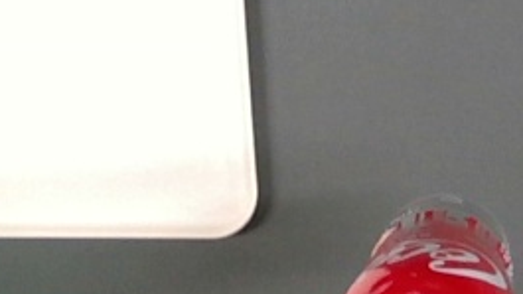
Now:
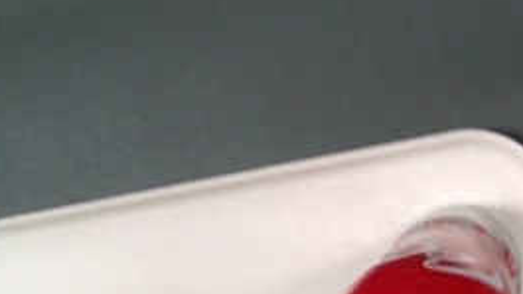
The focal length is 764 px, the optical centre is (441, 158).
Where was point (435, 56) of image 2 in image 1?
out of view
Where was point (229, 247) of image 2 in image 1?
out of view
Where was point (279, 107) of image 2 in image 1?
out of view
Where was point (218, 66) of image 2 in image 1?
out of view
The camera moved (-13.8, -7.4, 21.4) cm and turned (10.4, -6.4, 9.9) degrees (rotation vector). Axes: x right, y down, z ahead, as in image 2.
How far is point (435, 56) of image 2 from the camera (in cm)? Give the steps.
Same point in image 1: out of view, so can't triangulate
Estimated depth: about 30.5 cm
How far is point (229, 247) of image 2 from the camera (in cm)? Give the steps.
Same point in image 1: out of view, so can't triangulate
Estimated depth: about 32.0 cm
